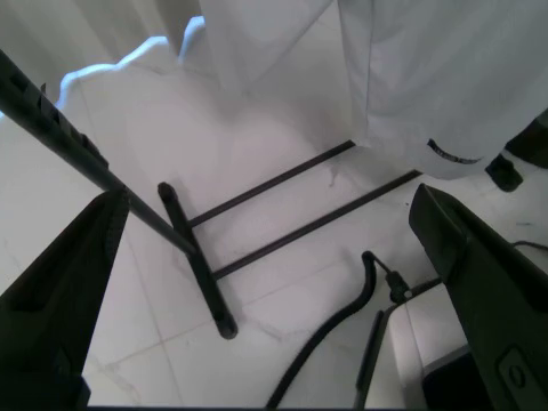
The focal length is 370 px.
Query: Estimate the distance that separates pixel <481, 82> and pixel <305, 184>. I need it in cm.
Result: 50.4
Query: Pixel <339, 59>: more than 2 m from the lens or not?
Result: no
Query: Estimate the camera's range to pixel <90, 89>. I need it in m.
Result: 1.046
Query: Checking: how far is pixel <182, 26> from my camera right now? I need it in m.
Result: 1.039
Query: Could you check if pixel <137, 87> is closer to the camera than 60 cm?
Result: no
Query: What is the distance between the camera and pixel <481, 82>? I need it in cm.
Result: 44.3
